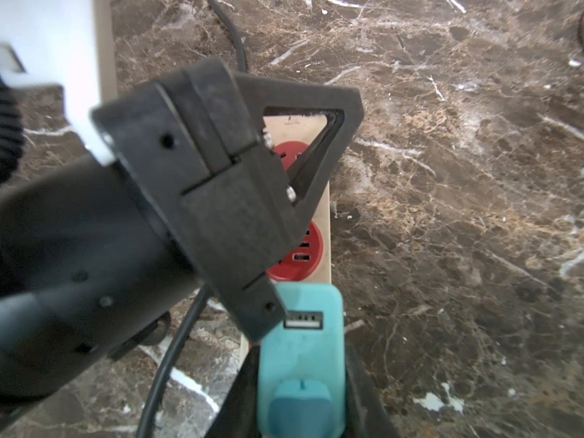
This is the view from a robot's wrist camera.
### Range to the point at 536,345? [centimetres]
12.8 centimeters

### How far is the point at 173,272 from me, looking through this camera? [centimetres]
7.4 centimeters

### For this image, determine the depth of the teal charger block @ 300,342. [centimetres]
7.4 centimeters

